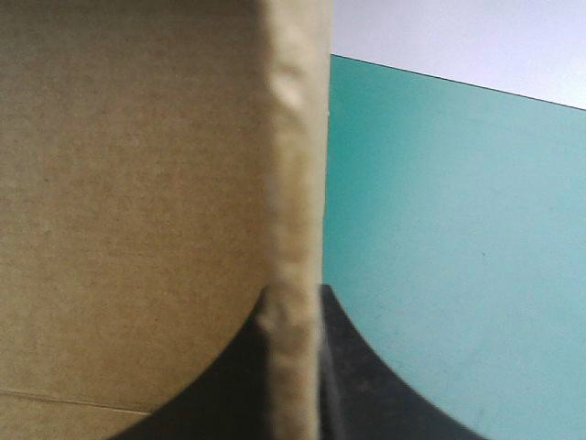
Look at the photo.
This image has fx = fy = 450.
camera-to-point at column 526, row 373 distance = 40.5cm
camera-to-point at column 459, row 377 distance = 41.4cm
camera-to-point at column 385, row 90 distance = 60.7cm
camera-to-point at column 531, row 365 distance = 40.7cm
camera-to-point at column 569, row 180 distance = 48.8cm
